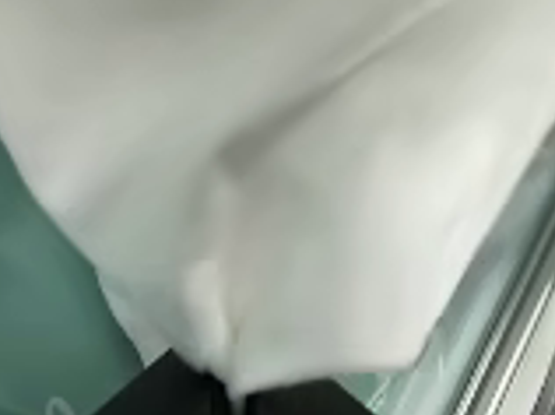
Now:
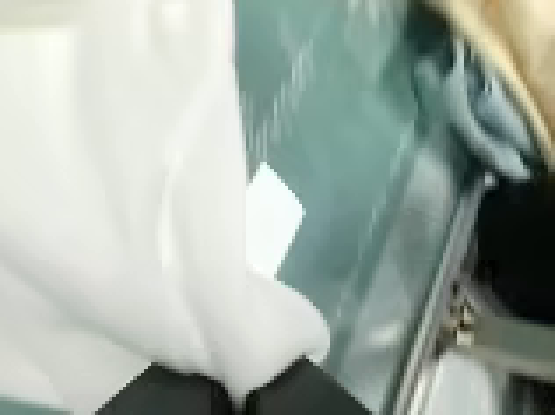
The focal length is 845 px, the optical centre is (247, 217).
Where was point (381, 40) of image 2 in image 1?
out of view
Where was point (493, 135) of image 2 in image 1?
out of view
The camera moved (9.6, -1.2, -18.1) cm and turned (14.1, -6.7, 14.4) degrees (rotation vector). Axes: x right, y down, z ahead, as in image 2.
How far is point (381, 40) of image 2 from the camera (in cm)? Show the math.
In image 1: out of view, so can't triangulate
Depth ≈ 60.2 cm
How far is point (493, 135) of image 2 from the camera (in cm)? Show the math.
In image 1: out of view, so can't triangulate
Depth ≈ 64.5 cm
